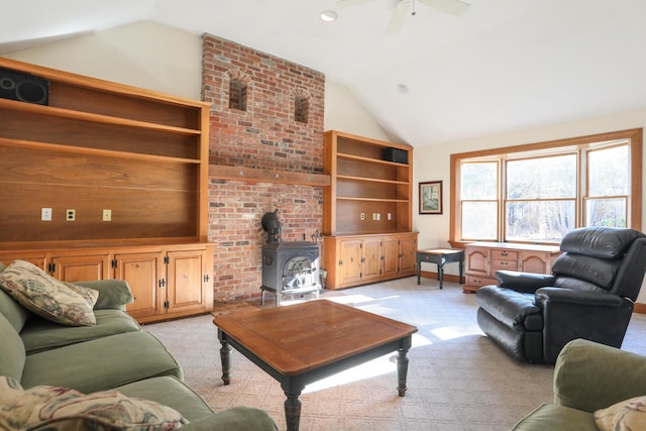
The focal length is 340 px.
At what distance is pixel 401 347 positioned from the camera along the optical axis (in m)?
2.12

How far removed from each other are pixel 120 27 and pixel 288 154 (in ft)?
8.04

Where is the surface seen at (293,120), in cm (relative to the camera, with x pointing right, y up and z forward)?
(-45, 142, 507)

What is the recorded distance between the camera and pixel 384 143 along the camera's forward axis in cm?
608

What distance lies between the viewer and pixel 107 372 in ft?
4.82

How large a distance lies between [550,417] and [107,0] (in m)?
4.28

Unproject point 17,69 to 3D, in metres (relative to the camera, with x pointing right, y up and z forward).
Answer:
(-2.68, 1.28, 2.97)

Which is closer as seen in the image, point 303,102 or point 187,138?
point 187,138

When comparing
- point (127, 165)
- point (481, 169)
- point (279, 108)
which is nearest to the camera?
point (127, 165)

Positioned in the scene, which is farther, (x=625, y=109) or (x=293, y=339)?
(x=625, y=109)

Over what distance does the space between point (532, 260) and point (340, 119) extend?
3592 millimetres

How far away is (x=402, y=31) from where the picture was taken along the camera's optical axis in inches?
160

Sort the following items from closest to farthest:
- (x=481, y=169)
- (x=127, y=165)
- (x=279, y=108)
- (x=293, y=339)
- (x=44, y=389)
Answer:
(x=44, y=389) < (x=293, y=339) < (x=127, y=165) < (x=279, y=108) < (x=481, y=169)

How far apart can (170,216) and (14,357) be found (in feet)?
9.62

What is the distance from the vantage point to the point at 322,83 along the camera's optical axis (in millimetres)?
5398

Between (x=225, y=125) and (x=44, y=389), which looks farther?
(x=225, y=125)

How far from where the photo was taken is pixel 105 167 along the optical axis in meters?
3.66

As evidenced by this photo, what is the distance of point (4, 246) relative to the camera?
3.13 m

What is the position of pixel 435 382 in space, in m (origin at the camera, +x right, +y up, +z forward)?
(0.79, -1.17, 2.39)

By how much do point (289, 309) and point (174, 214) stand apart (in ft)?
7.52

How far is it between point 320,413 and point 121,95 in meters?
3.74

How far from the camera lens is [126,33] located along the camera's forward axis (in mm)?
3838

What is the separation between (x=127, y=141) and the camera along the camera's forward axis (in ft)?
12.4
